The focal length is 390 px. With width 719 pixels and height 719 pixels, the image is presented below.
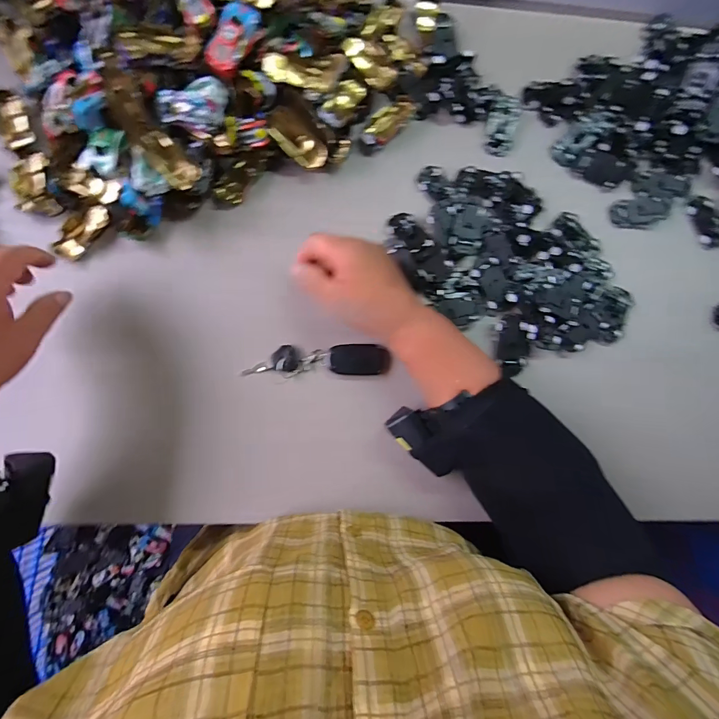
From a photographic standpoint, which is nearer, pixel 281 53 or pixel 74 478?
pixel 74 478

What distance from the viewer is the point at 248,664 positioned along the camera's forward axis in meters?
0.193

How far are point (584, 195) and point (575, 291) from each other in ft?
0.449

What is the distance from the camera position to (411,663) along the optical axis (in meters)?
0.207

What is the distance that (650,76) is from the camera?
0.456 m

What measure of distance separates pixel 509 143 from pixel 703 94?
0.233 meters

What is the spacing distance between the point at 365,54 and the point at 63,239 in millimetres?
368

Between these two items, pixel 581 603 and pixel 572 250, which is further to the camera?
pixel 572 250

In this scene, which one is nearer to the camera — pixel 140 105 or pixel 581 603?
pixel 581 603

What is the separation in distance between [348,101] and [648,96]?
1.215ft

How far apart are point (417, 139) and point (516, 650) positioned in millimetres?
482

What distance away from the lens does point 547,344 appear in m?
0.415

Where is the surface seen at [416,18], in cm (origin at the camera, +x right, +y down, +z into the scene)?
(6.9, -41.0, 47.1)

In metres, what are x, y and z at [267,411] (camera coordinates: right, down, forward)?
(-0.093, 0.053, 0.396)

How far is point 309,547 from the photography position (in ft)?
0.937

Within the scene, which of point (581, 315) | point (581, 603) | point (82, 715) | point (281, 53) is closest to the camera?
point (82, 715)

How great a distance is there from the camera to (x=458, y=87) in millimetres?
442

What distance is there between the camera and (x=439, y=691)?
7.52 inches

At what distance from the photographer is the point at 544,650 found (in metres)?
0.217

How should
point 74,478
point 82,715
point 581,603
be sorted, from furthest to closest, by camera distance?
point 74,478 → point 581,603 → point 82,715

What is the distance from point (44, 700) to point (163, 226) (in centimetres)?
38.3

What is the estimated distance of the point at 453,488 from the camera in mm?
382

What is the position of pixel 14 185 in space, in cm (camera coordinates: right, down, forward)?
(-35.0, -17.7, 39.8)
